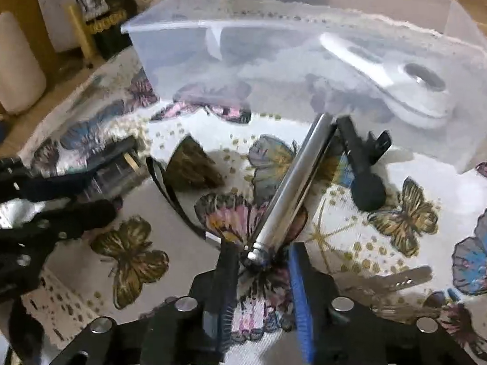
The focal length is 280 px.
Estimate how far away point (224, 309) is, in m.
0.076
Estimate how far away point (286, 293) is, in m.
0.123
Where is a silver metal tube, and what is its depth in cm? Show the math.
Pixel: (291, 188)
Edges: (279, 184), (304, 198)
Size in pixels = √((304 - 279)² + (198 - 184)²) = 29 px
True size ≈ 1.5 cm
Distance from the camera = focal length · true size / size in pixels = 280 · 1.5 / 29 = 14.5 cm
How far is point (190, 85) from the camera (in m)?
0.199
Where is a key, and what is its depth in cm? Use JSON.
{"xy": [399, 278], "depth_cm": 12.1}
